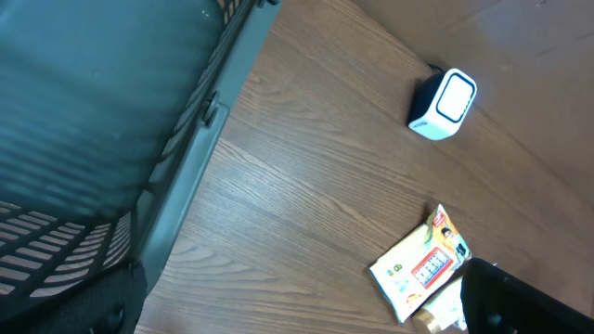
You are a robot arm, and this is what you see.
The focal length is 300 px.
Which way should the wrist camera pan, left or right, to push the snack packet at x=413, y=269 out of the image soonest?
1. left
2. right
1. left
To protect a centred gripper from the white barcode scanner, on which side should a bumper pad go, left or right?
1. left
2. right
2. right
With pixel rows counted downward from the top edge, which has the smaller row number, the snack packet at x=413, y=269 or the white barcode scanner?
1. the white barcode scanner
2. the snack packet
1. the white barcode scanner
Trimming the image upward from its lower edge, which of the snack packet at x=413, y=269 or the white barcode scanner is the first to be trimmed off?
1. the white barcode scanner
2. the snack packet
2. the snack packet
